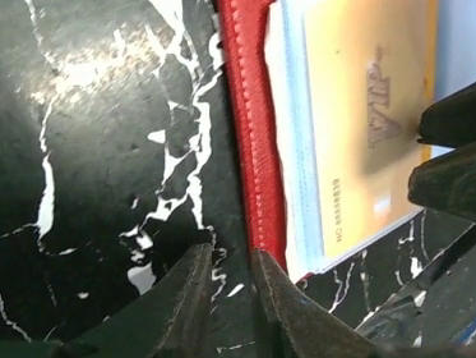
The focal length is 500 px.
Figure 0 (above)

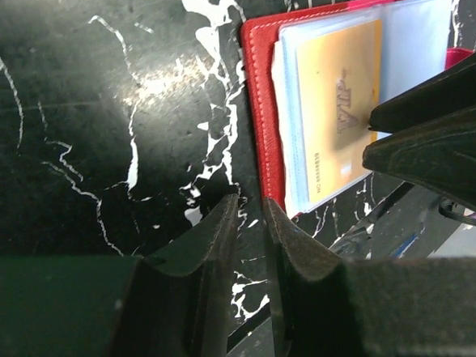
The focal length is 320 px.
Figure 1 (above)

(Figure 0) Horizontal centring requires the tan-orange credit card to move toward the left.
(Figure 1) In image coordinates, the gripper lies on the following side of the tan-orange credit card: left.
